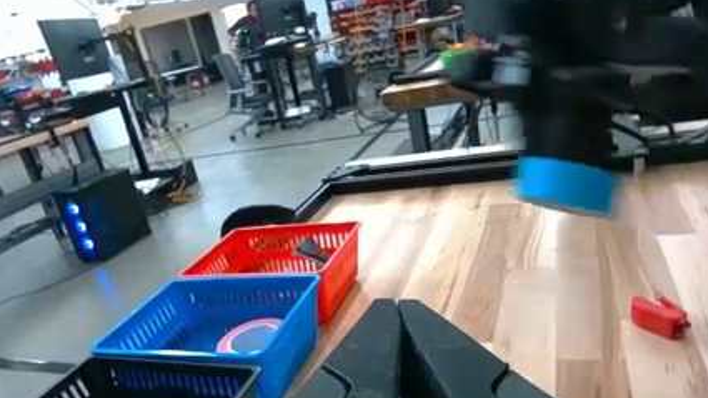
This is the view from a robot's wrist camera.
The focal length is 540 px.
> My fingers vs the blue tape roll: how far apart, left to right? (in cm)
Right: 12.9 cm
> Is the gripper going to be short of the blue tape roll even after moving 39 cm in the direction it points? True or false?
False
